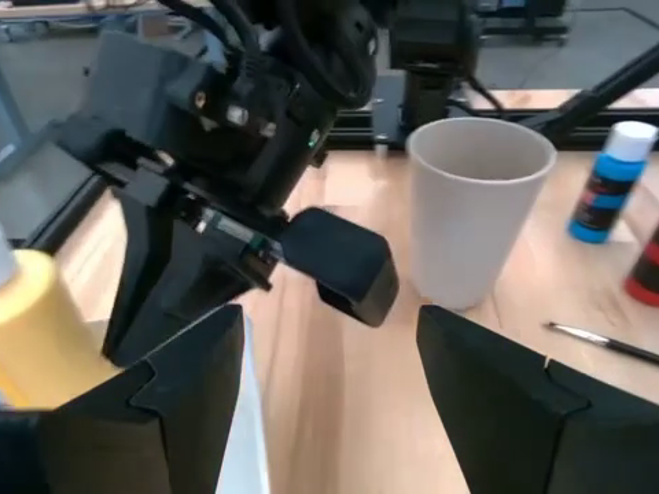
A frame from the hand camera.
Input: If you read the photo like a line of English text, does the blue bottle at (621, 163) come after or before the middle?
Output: after
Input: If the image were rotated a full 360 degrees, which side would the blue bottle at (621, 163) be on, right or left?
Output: right
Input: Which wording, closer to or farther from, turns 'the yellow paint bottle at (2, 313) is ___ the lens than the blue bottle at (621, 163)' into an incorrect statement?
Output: farther from
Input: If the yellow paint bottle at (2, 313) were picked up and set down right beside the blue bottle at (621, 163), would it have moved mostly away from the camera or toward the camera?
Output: away from the camera
